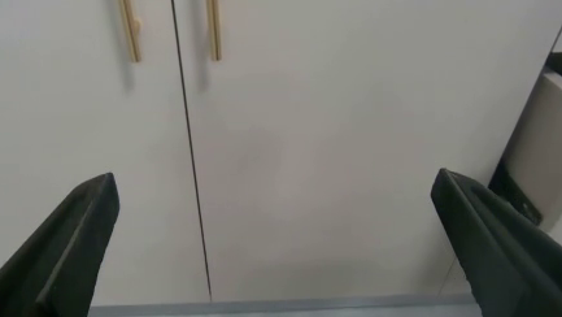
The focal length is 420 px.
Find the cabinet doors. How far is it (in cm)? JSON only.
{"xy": [353, 121], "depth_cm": 47.5}
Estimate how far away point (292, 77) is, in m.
0.436
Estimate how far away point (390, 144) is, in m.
0.499
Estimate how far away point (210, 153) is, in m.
0.497
